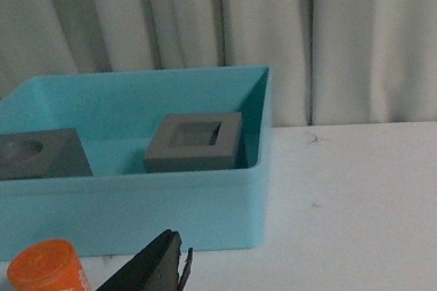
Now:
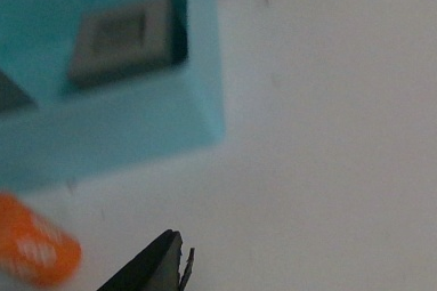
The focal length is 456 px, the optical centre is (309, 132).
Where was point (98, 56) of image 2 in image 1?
[174, 148]
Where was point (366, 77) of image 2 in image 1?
[398, 218]
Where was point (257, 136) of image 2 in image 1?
[291, 249]
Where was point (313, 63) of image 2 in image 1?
[350, 198]
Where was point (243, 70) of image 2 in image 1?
[287, 191]
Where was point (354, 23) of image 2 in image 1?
[391, 173]
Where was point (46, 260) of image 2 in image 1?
out of view
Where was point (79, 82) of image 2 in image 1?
[151, 166]
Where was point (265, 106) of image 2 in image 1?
[302, 225]
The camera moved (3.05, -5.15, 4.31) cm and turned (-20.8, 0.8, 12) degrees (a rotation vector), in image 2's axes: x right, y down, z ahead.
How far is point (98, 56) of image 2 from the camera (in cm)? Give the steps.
Match in image 1: (174, 148)
Lens distortion: small
Corrected for the turn = (174, 148) rotated by (20.8, -0.8, -12) degrees = (150, 9)
Disparity in x = 150 - 98 = 52 px
Pixels from centre = 150 - 309 = -159 px
Depth = (focal length · move right - pixels from centre · move ahead) / disparity = (456 · 3.05 - (-159) · 4.31) / 52 = (1390.8 - (-685.29)) / 52 = 2076.09 / 52 = 39.9 cm
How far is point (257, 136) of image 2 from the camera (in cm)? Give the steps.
Match in image 1: (291, 249)
Lens distortion: small
Corrected for the turn = (291, 249) rotated by (20.8, -0.8, -12) degrees = (292, 84)
Disparity in y = 84 - 136 = -52 px
Pixels from centre = 84 - 132 = -48 px
Depth = (focal length · move down - pixels from centre · move ahead) / disparity = (456 · (-5.15) - (-48) · 4.31) / (-52) = (-2348.4 - (-206.88)) / (-52) = -2141.52 / (-52) = 41.2 cm
